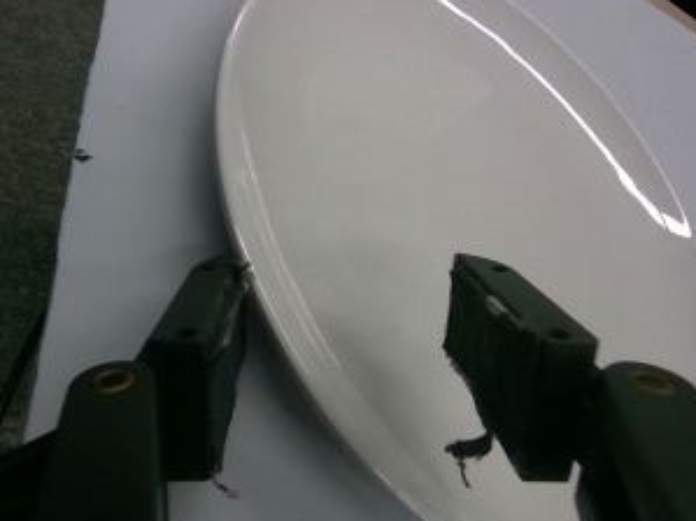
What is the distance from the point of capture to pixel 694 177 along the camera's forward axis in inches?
11.61

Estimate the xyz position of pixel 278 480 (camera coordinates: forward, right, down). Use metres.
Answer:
(0.104, -0.015, 0.046)

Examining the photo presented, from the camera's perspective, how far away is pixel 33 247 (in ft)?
2.086

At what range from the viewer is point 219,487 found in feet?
0.320

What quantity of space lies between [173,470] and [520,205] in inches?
6.09

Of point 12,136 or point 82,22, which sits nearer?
point 12,136

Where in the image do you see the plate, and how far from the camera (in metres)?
(420, 189), 0.162 metres

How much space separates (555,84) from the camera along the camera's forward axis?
22.6 centimetres

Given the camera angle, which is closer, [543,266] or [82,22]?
[543,266]

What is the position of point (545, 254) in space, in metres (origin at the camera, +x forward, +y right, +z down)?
(0.185, 0.070, -0.002)

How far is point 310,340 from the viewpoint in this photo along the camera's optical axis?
92mm

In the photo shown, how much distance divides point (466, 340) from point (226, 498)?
56 mm

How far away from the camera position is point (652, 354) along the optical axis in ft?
0.632

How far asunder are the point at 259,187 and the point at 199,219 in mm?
17

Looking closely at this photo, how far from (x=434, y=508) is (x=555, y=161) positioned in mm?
163

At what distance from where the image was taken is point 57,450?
0.166 feet

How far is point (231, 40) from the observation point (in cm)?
12.7

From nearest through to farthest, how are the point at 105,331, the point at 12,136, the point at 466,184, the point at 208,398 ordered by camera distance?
the point at 208,398, the point at 105,331, the point at 466,184, the point at 12,136
